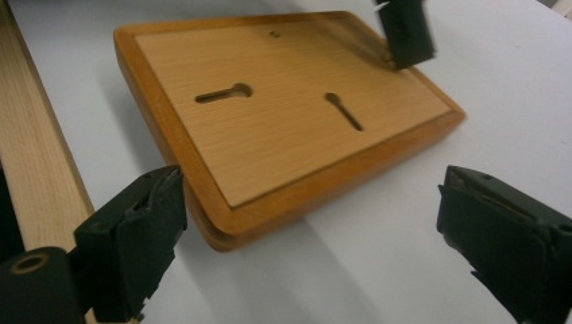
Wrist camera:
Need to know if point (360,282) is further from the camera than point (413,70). No
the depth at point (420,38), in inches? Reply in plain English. It's roughly 6.6 inches from the lens.
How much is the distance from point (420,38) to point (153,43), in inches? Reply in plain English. It's about 5.9 inches.
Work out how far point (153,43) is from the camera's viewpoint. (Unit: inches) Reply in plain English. Depth: 6.2 inches.
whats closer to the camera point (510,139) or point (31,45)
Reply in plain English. It's point (31,45).
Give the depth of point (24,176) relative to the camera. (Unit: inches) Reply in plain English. It's 5.3 inches away.
